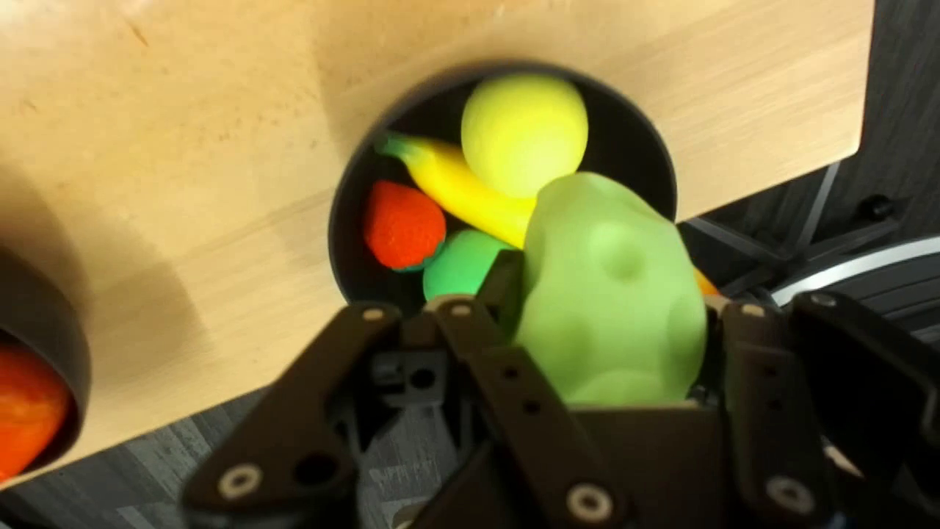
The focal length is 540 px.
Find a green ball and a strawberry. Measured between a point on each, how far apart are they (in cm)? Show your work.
Green ball: pixel (466, 265), depth ≈ 29.7 cm
Strawberry: pixel (404, 223), depth ≈ 30.1 cm
Gap in the image plane ≈ 4.2 cm
Depth gap = 30.1 − 29.7 = 0.4 cm
Straight-line distance = √(gap in the image plane² + depth gap²) = √(4.2² + 0.4²) = 4.2 cm
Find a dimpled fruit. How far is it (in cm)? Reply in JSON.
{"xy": [613, 294], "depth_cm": 13.4}
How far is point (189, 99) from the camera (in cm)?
27.6
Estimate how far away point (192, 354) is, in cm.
37.3
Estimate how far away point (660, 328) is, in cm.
13.2
